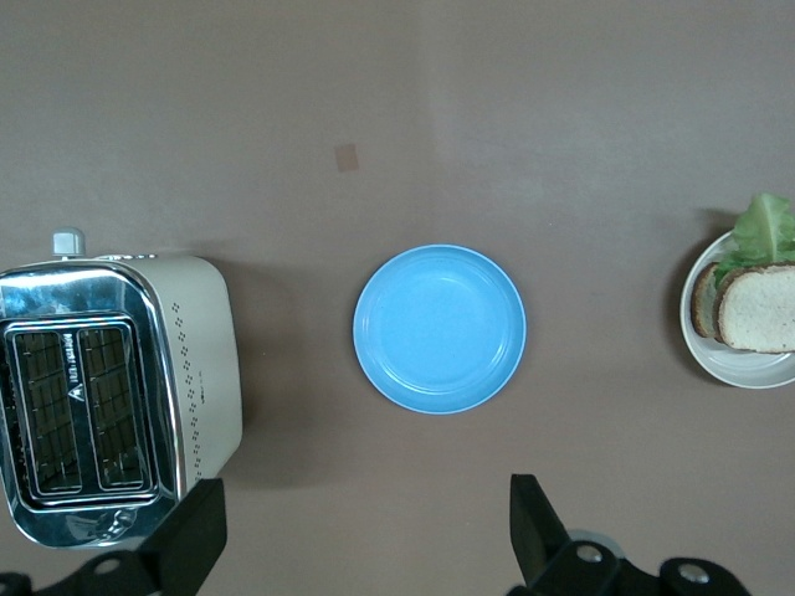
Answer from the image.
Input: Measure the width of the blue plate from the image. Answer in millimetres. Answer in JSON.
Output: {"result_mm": 199}
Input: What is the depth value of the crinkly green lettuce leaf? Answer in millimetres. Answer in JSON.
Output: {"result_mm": 523}
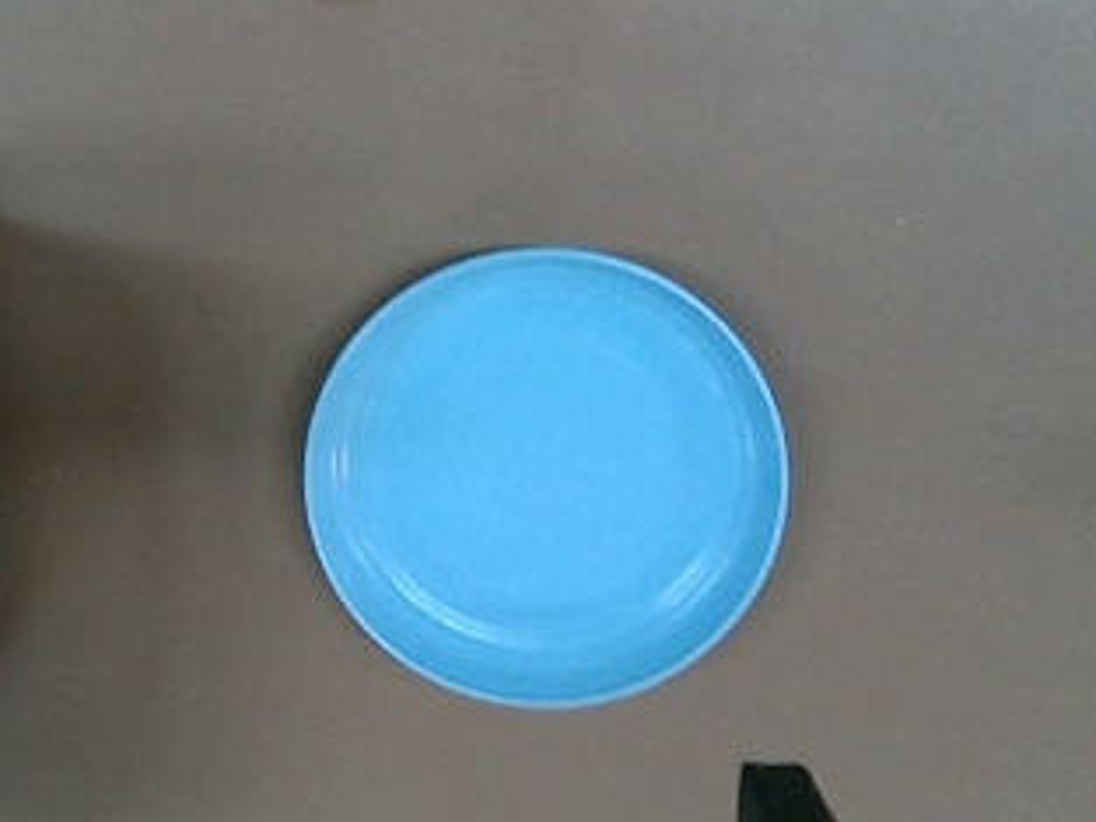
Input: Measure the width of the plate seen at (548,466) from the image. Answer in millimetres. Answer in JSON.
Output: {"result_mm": 200}
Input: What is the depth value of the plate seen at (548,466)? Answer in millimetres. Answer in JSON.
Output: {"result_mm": 574}
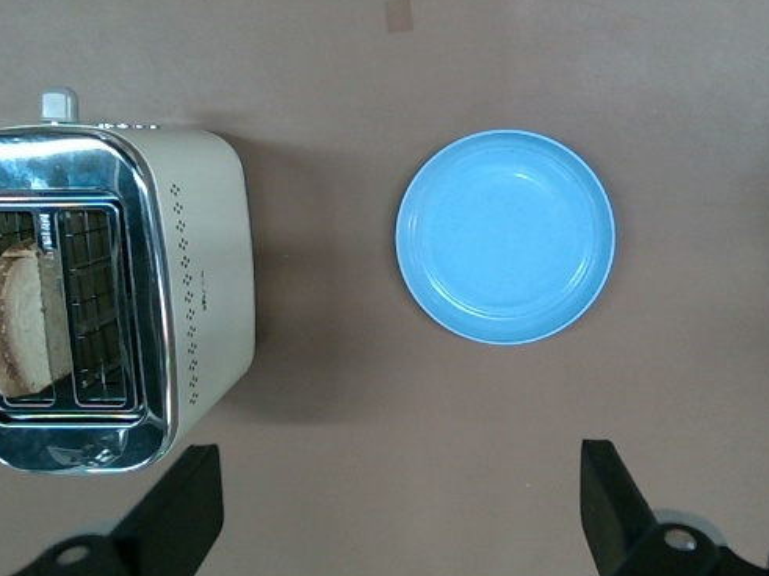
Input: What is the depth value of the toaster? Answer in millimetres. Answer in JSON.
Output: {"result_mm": 402}
